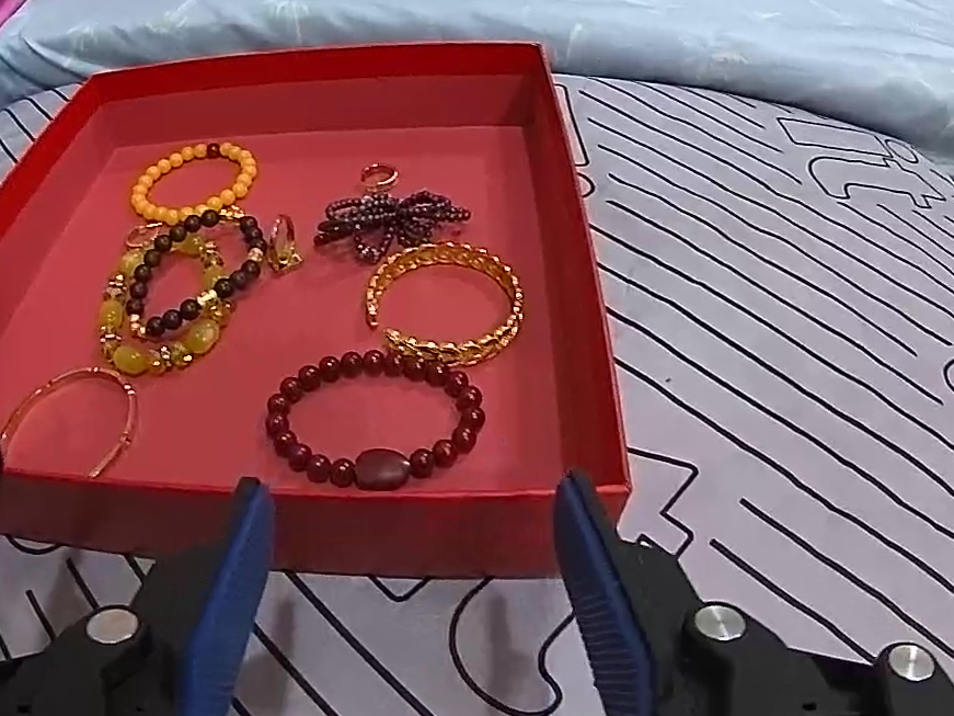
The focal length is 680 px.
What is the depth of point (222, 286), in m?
0.25
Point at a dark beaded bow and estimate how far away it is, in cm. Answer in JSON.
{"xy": [381, 226], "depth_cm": 27.7}
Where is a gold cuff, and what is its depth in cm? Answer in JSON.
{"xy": [429, 256], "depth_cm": 27.2}
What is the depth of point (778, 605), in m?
0.17
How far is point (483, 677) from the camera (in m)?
0.17
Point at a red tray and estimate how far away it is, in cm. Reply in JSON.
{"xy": [472, 126], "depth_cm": 34.2}
